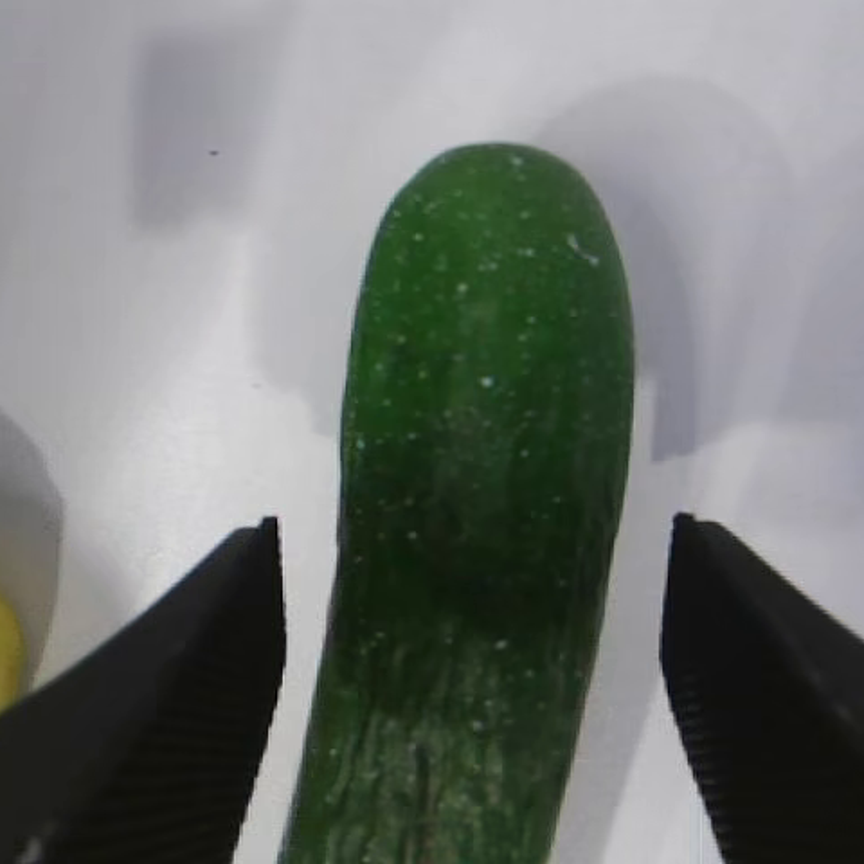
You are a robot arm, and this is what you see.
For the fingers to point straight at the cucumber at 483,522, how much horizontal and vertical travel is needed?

Right: 0.1 inches, then up: 0.4 inches.

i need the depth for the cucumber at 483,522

4.7 inches.

